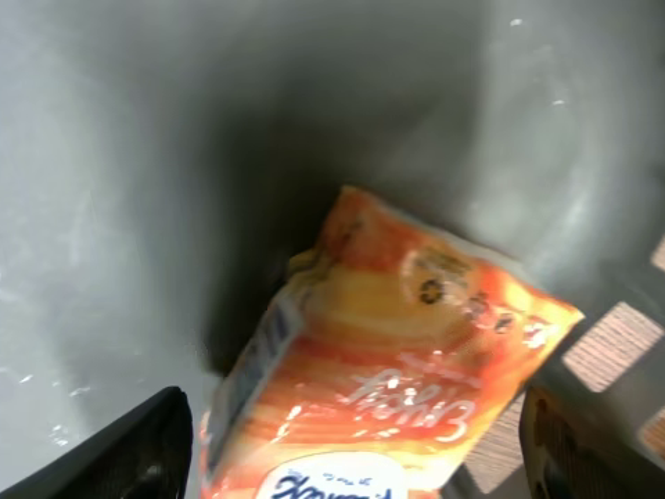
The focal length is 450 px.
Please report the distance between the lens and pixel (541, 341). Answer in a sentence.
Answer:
I'd estimate 8.7cm.
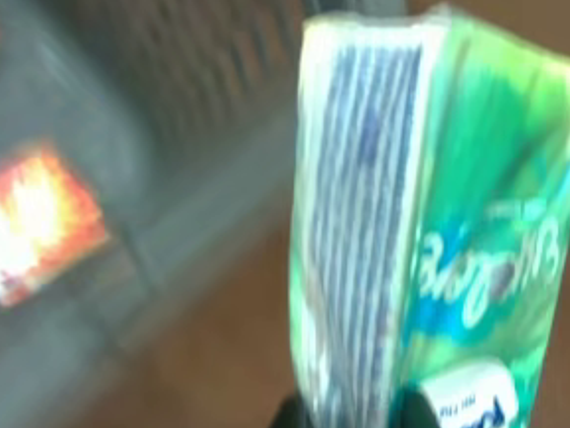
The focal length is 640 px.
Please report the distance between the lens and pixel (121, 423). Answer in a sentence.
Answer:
I'd estimate 43.9cm.
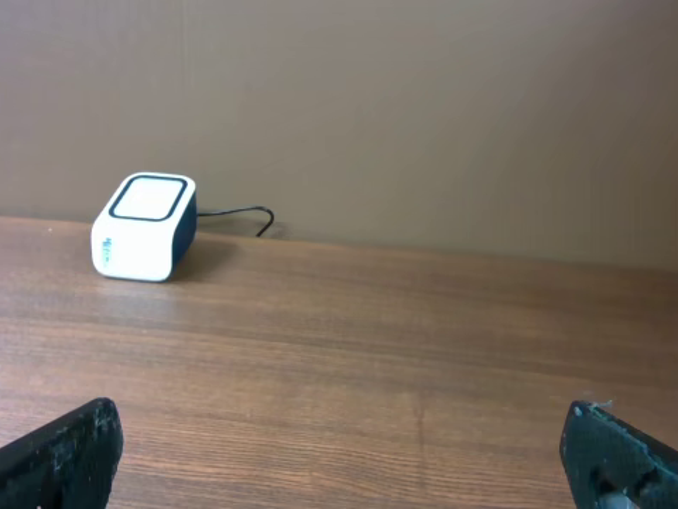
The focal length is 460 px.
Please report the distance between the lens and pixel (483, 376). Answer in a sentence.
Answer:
I'd estimate 40.4cm.
